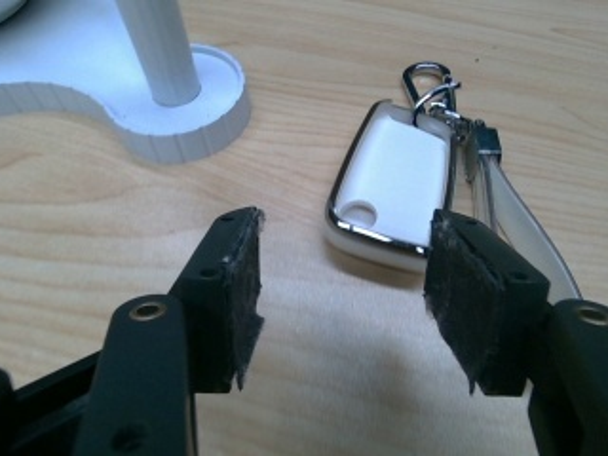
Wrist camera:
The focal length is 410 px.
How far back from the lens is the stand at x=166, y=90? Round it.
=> 16 centimetres
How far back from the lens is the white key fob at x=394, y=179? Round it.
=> 15 centimetres
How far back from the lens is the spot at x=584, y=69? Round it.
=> 20 centimetres
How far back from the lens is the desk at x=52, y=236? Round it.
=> 15 centimetres
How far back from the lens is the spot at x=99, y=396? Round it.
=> 5 centimetres
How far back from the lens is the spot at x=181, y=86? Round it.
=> 16 centimetres
